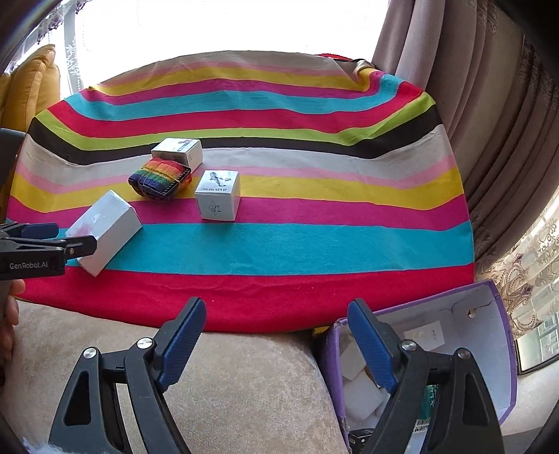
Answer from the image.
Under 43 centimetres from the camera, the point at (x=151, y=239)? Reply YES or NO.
YES
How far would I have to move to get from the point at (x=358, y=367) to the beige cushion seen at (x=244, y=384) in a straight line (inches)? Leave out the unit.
6.1
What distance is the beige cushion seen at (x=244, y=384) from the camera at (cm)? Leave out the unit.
11.5
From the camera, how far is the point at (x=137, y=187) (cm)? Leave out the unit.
23.2
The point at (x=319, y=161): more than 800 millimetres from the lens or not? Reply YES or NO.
NO
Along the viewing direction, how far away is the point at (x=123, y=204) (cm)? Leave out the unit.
19.4
